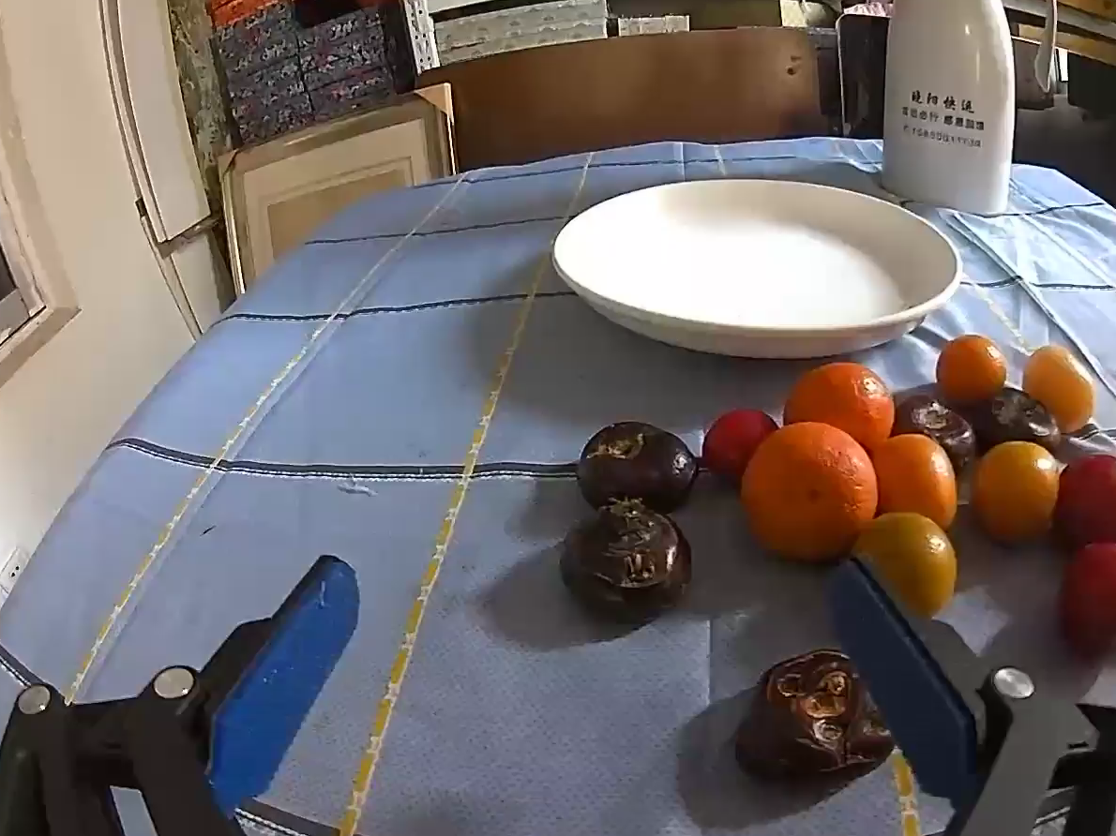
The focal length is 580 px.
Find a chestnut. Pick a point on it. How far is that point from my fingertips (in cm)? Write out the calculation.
Where the fingertips would meet: pixel (592, 552), depth ≈ 13.1 cm
Chestnut: pixel (629, 458), depth ≈ 21.8 cm
Ahead = object depth - fingertip depth = 21.8 - 13.1 = 8.7 cm
Right of the fingertips ≈ 1.4 cm
Down from the fingertips ≈ -1.3 cm
Straight-line distance = √(ahead² + right² + down²) = √(8.7² + 1.4² + (-1.3)²) = 8.9 cm
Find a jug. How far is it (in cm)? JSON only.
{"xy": [947, 99], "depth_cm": 39.3}
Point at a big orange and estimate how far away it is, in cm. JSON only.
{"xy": [806, 485], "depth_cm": 17.1}
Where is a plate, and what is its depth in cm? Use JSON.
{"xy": [729, 264], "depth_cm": 37.4}
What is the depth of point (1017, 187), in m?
0.494
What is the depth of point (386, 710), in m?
0.159
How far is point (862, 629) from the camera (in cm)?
9.2
